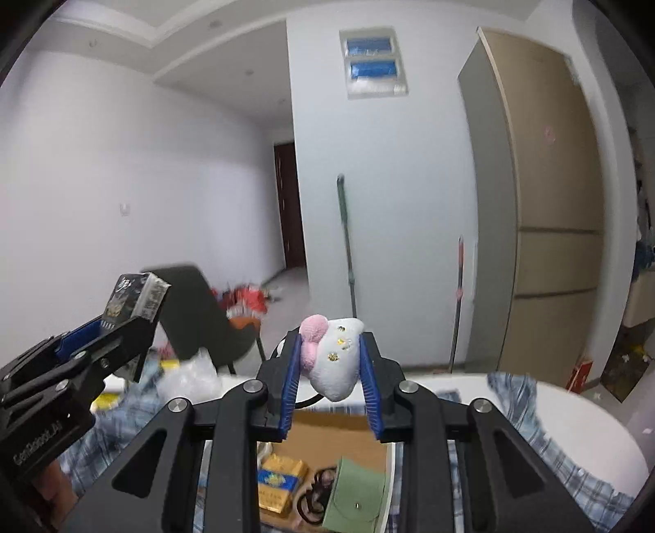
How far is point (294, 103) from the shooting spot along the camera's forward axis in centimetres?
116.5

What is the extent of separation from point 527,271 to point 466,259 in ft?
1.656

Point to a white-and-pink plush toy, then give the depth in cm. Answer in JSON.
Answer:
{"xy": [333, 361], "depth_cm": 10.8}

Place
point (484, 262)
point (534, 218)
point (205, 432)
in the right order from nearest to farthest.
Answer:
point (205, 432) < point (534, 218) < point (484, 262)

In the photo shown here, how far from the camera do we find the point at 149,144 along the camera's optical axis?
4.805 feet

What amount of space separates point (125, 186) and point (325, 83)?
151.9 cm

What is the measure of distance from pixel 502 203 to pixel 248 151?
321.0cm

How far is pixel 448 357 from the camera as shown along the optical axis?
1356 mm

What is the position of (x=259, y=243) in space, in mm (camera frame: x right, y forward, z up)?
(-939, 3438, 423)

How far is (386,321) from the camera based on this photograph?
138.1cm

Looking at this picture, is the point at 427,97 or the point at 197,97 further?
the point at 197,97

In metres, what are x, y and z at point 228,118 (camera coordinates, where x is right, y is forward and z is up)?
(-1.216, 2.533, 1.931)

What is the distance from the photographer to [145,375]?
0.393 m

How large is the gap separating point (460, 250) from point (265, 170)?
3.422 metres

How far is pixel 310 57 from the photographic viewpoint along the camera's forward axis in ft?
3.454

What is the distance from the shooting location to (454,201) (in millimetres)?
1136

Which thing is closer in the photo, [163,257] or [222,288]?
[163,257]

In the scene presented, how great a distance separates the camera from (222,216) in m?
2.604

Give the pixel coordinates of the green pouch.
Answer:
(356, 499)
